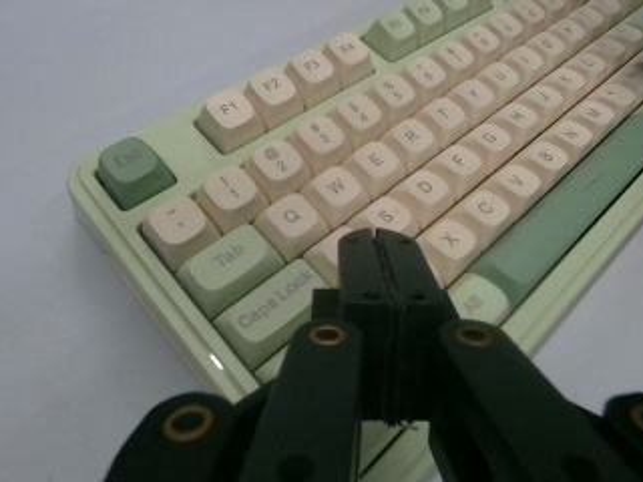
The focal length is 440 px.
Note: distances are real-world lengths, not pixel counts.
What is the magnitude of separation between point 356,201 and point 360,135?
28 millimetres

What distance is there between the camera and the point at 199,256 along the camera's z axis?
0.415 feet

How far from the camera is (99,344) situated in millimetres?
143

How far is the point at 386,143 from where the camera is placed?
15.9 centimetres

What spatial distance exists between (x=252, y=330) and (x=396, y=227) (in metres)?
0.055

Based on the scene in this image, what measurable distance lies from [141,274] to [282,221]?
1.73 inches

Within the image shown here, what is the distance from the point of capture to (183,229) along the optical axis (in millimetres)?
128

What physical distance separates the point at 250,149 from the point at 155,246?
0.048 metres

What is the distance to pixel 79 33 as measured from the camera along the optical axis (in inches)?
9.16

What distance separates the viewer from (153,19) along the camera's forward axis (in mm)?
243

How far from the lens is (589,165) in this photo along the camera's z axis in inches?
6.33

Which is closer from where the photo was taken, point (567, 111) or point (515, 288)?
point (515, 288)

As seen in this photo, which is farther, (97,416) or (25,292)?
(25,292)

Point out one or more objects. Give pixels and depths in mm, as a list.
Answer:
- space bar (577,197): 151 mm
- Tab key (230,264): 126 mm
- Esc key (135,171): 135 mm

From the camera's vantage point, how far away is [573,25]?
0.679 feet

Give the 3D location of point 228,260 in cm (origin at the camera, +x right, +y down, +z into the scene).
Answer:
(-2.7, 0.6, 12.6)

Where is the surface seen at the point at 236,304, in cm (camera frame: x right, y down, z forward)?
(-2.4, 1.8, 12.4)

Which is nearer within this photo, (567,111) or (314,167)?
(314,167)
